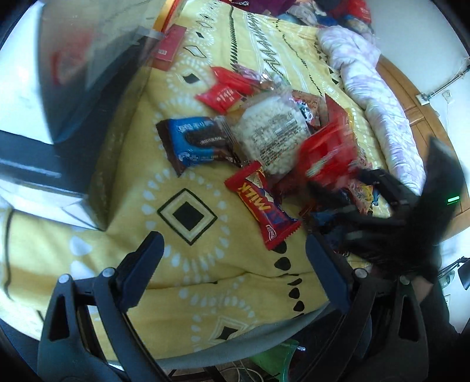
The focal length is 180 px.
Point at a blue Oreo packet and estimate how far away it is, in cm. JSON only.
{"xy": [197, 144], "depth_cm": 15.7}
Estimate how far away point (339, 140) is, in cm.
16.6
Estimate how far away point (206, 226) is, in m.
0.146
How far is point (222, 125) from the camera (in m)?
0.173
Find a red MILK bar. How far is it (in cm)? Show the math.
Location: (263, 203)
Opposite edges: (239, 171), (286, 238)
Size in the image = √((286 - 239)² + (238 - 171)²) = 82 px
Physical size ≈ 8.0 cm
Distance = focal length · physical size / size in the image = 180 · 8.0 / 82 = 17.6 cm
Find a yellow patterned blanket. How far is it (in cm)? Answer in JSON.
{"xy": [223, 270], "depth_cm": 14.0}
